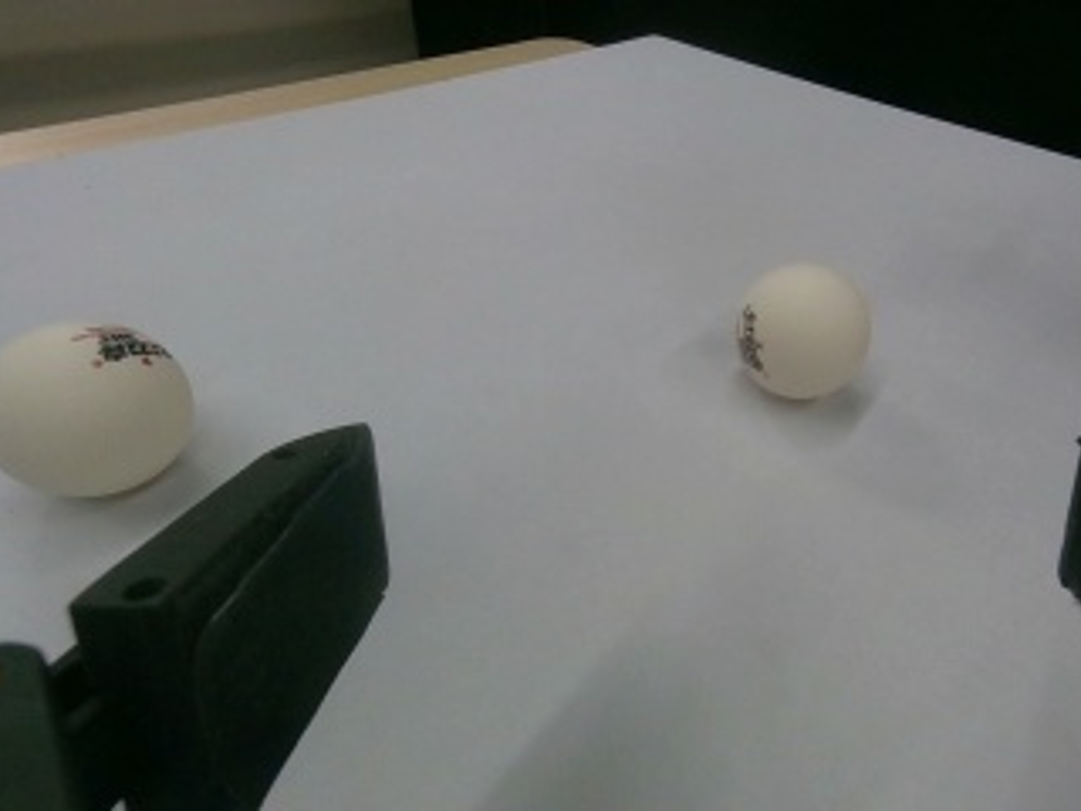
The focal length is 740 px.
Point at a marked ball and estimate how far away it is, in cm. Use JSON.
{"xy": [82, 410], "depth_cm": 15.1}
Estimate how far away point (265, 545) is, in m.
0.064
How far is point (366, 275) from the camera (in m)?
0.259
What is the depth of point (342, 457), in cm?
7.7
